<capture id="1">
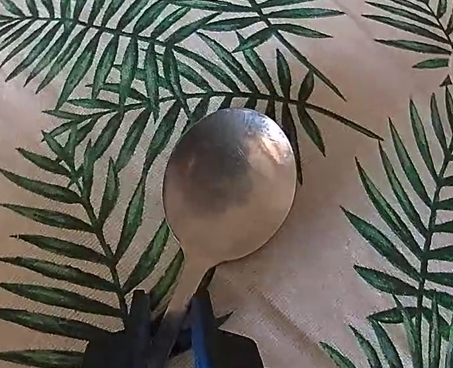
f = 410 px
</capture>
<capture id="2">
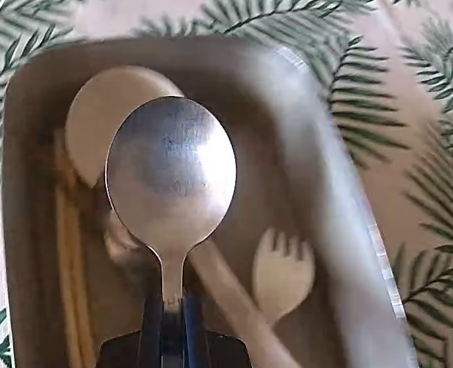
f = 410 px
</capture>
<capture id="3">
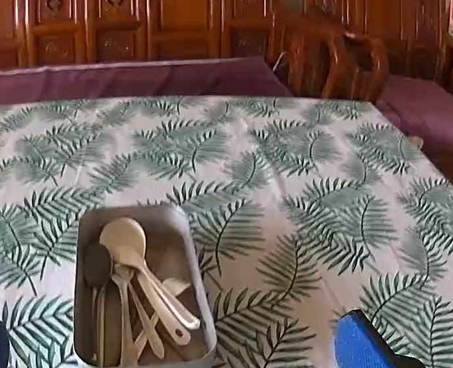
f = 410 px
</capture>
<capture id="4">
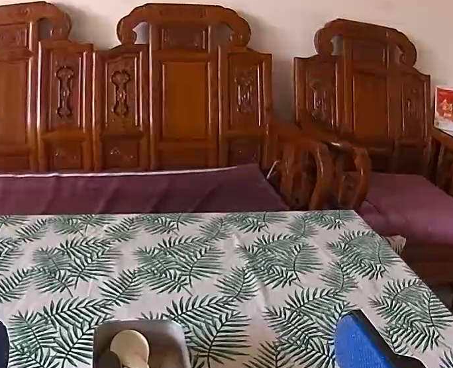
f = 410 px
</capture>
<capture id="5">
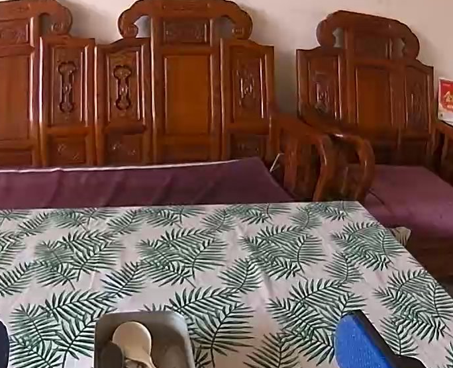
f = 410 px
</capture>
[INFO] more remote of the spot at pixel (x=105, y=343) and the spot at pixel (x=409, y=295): spot at pixel (x=409, y=295)
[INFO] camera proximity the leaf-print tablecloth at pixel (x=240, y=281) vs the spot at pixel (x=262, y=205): leaf-print tablecloth at pixel (x=240, y=281)
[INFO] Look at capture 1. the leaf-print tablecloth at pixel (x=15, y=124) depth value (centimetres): 14.2
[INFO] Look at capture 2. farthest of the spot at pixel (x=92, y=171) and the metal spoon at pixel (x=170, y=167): spot at pixel (x=92, y=171)
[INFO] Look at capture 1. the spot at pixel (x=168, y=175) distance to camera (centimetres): 13.3
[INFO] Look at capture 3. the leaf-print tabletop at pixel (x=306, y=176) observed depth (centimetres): 65.3
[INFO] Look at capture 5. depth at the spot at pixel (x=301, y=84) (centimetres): 164.1
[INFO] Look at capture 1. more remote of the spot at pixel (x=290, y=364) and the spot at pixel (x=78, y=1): spot at pixel (x=78, y=1)
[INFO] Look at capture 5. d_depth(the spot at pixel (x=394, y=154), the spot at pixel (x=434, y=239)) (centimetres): 54.4
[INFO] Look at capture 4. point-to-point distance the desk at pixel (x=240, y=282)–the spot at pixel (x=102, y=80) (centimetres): 108.1
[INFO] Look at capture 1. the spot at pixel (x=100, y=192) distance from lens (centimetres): 13.7
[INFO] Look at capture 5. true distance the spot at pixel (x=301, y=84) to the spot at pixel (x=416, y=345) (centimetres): 126.1
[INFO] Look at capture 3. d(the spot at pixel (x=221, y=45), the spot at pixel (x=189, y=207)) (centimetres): 104.9
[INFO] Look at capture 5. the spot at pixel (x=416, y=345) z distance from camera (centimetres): 56.6
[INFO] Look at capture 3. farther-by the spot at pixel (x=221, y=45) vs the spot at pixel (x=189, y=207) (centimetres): 89.5
